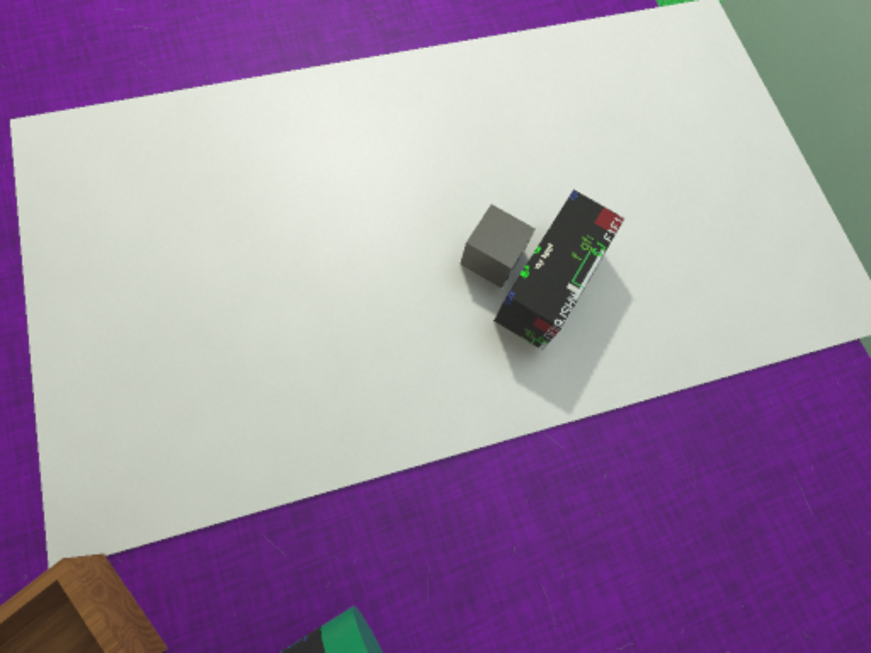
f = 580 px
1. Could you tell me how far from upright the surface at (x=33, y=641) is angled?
About 90°.
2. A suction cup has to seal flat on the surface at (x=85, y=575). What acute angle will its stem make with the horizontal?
About 1°.
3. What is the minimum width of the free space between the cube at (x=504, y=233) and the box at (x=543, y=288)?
About 0.6 cm.
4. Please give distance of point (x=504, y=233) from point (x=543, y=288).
About 4.0 cm.
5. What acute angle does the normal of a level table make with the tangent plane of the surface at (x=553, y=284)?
About 90°.
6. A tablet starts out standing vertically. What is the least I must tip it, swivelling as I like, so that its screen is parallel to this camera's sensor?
About 71°.
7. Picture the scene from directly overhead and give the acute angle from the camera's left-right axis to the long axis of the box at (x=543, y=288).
About 58°.
